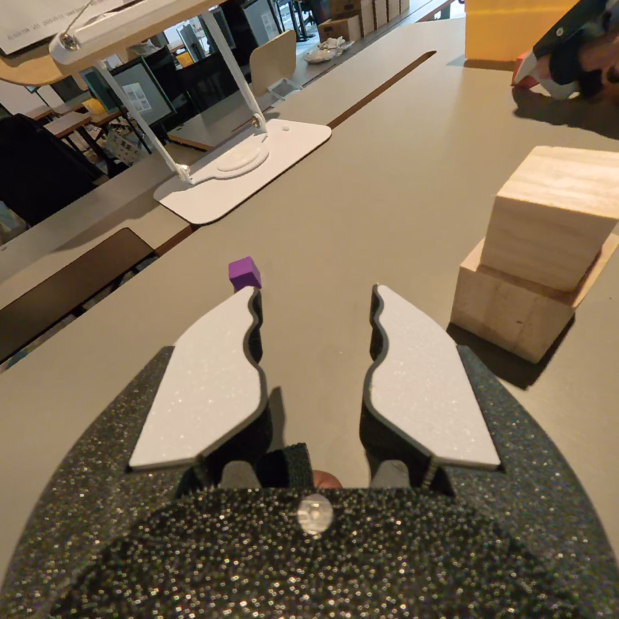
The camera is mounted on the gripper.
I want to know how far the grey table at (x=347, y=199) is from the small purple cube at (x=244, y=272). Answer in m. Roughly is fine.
About 0.13 m.
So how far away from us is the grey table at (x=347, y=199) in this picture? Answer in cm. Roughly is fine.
About 30 cm.
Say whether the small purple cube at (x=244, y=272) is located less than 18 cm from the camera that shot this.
No.
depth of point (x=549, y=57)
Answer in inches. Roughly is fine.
About 11 in.
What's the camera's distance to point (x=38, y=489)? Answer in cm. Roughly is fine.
About 19 cm.
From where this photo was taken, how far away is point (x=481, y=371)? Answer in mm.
About 83 mm.
